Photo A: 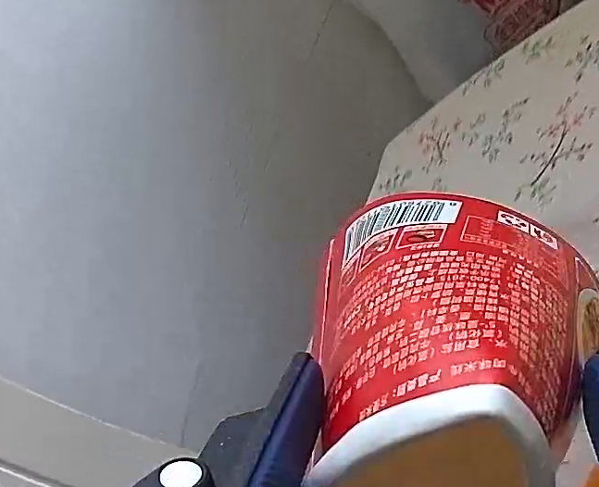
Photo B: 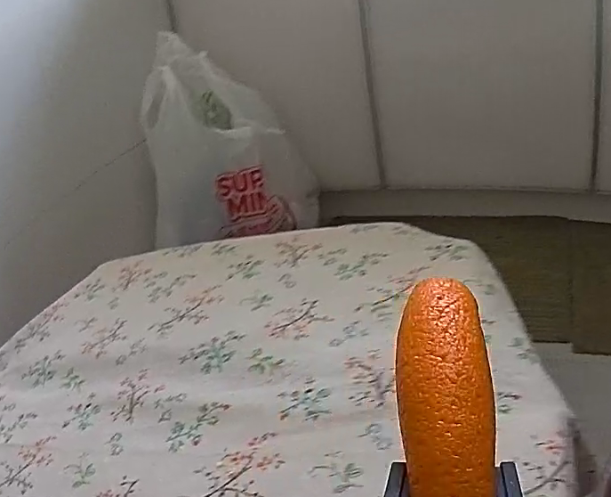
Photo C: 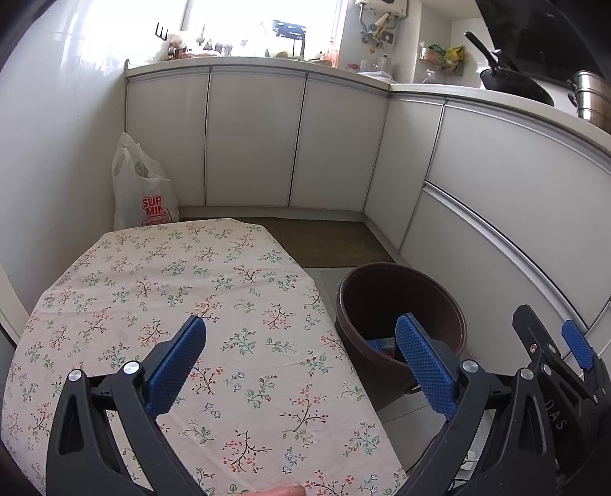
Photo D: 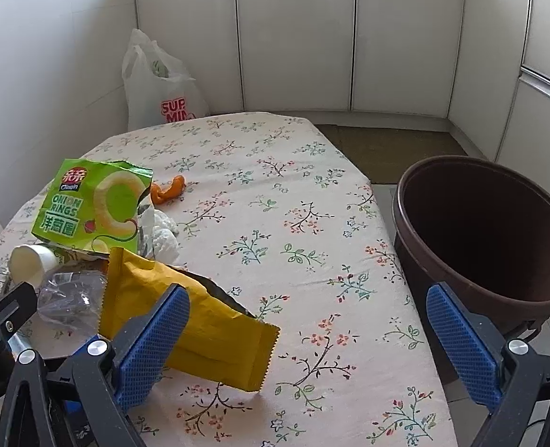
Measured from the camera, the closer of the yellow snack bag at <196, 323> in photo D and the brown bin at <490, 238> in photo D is the yellow snack bag.
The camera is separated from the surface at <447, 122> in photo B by nine hundred sixty-eight millimetres.
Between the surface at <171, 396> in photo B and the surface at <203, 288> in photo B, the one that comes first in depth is the surface at <171, 396> in photo B.
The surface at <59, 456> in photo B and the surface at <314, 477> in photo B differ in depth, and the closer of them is the surface at <314, 477> in photo B.
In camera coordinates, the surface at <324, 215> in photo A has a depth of seven hundred thirty-nine millimetres.
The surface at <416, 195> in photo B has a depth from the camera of one thousand seventy-three millimetres.
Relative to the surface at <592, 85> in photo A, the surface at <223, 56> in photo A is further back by three hundred eighty-three millimetres.
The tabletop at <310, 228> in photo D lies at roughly three hundred thirteen millimetres from the camera.
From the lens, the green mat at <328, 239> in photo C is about one thousand one hundred one millimetres away.
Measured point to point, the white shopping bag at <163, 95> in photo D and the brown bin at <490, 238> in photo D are nine hundred fifty-five millimetres apart.
